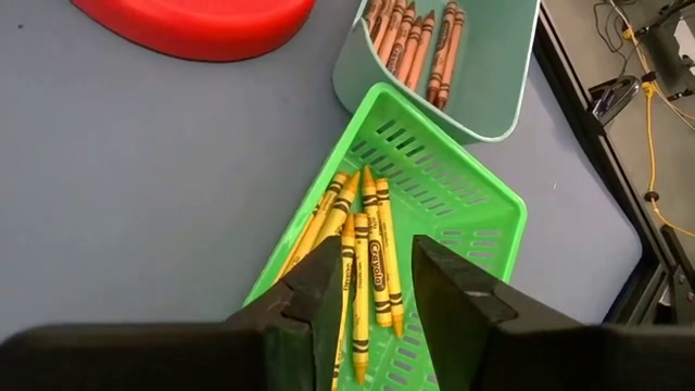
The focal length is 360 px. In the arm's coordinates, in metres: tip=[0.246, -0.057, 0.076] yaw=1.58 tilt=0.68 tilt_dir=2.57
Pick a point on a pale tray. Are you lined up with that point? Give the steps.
Pale tray: pixel (494, 76)
Spot straight below the gripper: (299, 260)
Offset right in the image ≈ 0.117 m
Offset up in the image ≈ 0.117 m
Image right, in the arm's axes = (cos(yaw), sin(yaw)) = (cos(1.58), sin(1.58)) = (-0.009, 1.000)
Image up, in the arm's axes = (-sin(yaw), cos(yaw)) = (-1.000, -0.009)
Move = offset right * image right + offset up * image up = 0.117 * (-0.009, 1.000) + 0.117 * (-1.000, -0.009) = (-0.118, 0.116) m
Target = tip + move = (0.246, -0.057) + (-0.118, 0.116) = (0.128, 0.059) m
Distance to move = sqrt((-0.118)^2 + 0.116^2) = 0.165 m
Lined up (within 0.02 m)? 0.165 >= 0.02, so no
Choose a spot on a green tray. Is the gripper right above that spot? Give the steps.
Green tray: pixel (457, 206)
Spot straight below the gripper: (299, 260)
Offset right in the image ≈ 0.091 m
Offset up in the image ≈ 0.032 m
Image right, in the arm's axes = (cos(yaw), sin(yaw)) = (cos(1.58), sin(1.58)) = (-0.009, 1.000)
Image up, in the arm's axes = (-sin(yaw), cos(yaw)) = (-1.000, -0.009)
Move = offset right * image right + offset up * image up = 0.091 * (-0.009, 1.000) + 0.032 * (-1.000, -0.009) = (-0.033, 0.091) m
Target = tip + move = (0.246, -0.057) + (-0.033, 0.091) = (0.213, 0.034) m
Distance to move = sqrt((-0.033)^2 + 0.091^2) = 0.097 m
Lined up (within 0.02 m)? 0.097 >= 0.02, so no
